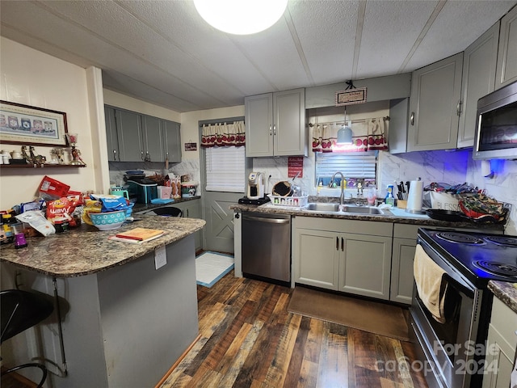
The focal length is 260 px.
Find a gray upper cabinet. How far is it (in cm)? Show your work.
Location: (477, 81)
Opposite edges: (460, 147), (498, 21)
Span in the image = √((498 − 460)² + (147 − 21)²) = 132 px
True span ≈ 87.1 cm
Distance from the camera = focal length × true span / span in the image = 260 × 87.1 / 132 = 171.6 cm
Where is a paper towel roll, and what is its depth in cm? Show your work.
Location: (415, 196)
Opposite edges: (413, 212), (418, 180)
Span in the image = √((418 − 413)² + (212 − 180)²) = 32 px
True span ≈ 25.9 cm
Distance from the camera = focal length × true span / span in the image = 260 × 25.9 / 32 = 210.4 cm
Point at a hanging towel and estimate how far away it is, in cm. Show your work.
Location: (430, 284)
Opposite edges: (418, 245), (442, 322)
Span in the image = √((442 − 418)² + (322 − 245)²) = 81 px
True span ≈ 43.0 cm
Distance from the camera = focal length × true span / span in the image = 260 × 43.0 / 81 = 138.0 cm
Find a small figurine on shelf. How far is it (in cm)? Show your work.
Location: (74, 149)
Opposite edges: (70, 133), (77, 164)
Span in the image = √((77 − 70)² + (164 − 133)²) = 32 px
True span ≈ 23.3 cm
Distance from the camera = focal length × true span / span in the image = 260 × 23.3 / 32 = 189.3 cm
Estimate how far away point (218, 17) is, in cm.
114.9
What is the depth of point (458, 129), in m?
1.904
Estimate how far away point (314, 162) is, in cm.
278.5
